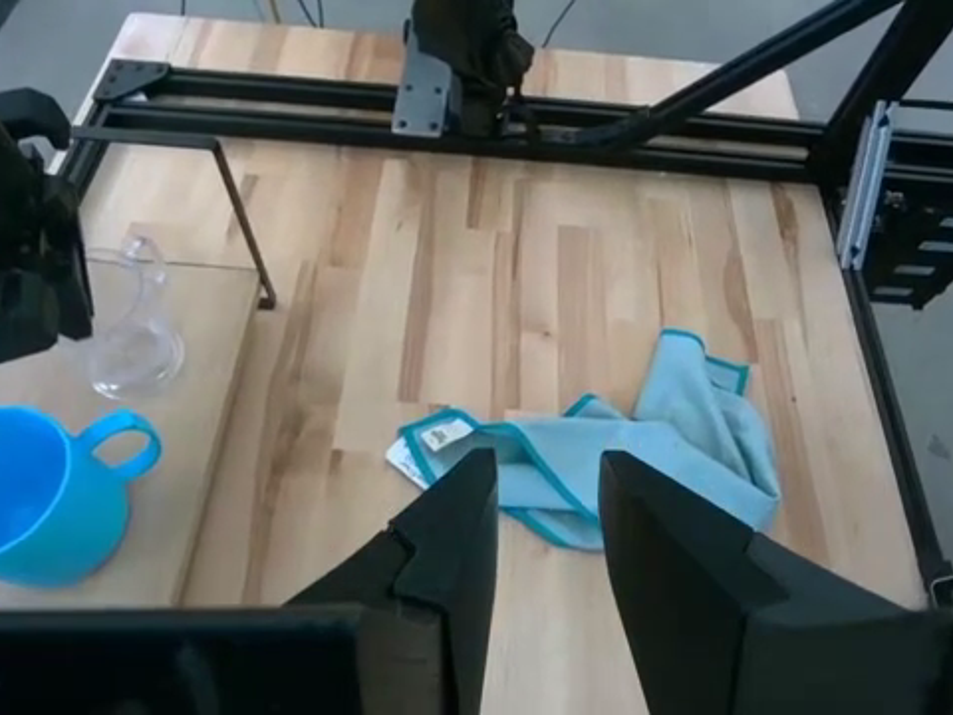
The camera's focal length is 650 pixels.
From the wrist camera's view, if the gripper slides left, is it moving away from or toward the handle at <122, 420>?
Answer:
toward
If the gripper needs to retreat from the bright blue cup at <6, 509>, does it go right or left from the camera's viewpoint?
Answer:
right
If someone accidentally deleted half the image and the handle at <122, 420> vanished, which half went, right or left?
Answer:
left
